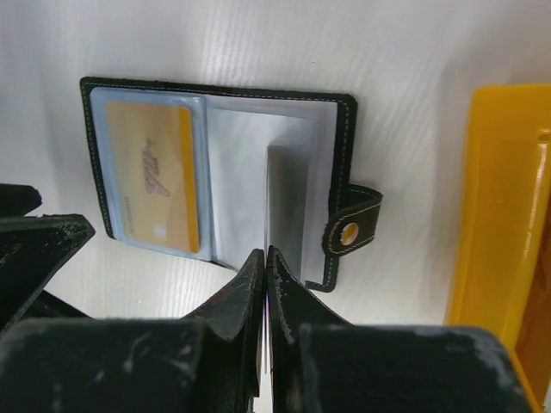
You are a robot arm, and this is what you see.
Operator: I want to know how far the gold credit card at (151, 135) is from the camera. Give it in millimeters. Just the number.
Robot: 182
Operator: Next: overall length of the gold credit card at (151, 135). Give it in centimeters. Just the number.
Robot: 8.5
